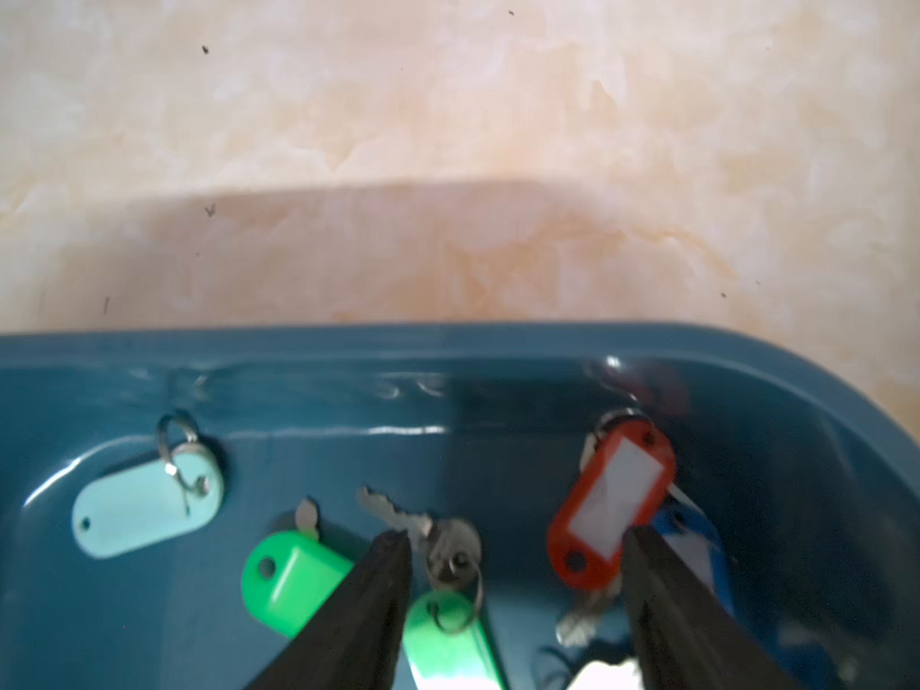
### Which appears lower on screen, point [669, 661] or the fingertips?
point [669, 661]

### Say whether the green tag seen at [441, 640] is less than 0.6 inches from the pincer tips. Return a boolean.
false

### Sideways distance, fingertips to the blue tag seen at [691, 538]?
2.0 inches to the right

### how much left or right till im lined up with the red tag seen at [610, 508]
1.1 inches to the right

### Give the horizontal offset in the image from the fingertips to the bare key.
1.0 inches to the left

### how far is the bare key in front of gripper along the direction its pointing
0.7 inches

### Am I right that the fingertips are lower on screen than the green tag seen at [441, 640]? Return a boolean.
false

